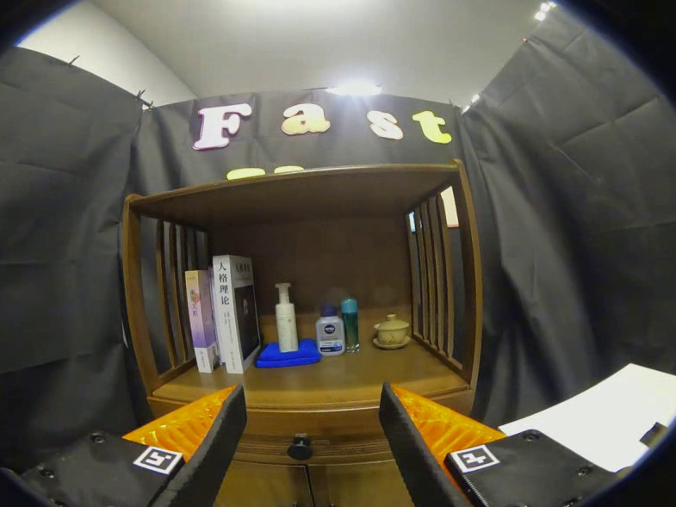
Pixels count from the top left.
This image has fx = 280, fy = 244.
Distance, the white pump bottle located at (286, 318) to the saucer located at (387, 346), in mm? Approximately 237 mm
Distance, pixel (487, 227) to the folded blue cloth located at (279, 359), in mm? Approximately 1025 mm
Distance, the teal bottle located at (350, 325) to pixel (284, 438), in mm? Approximately 322 mm
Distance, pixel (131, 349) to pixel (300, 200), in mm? Approximately 847 mm
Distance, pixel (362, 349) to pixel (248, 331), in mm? Approximately 263 mm
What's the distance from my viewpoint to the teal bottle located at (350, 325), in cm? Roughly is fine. Approximately 61 cm
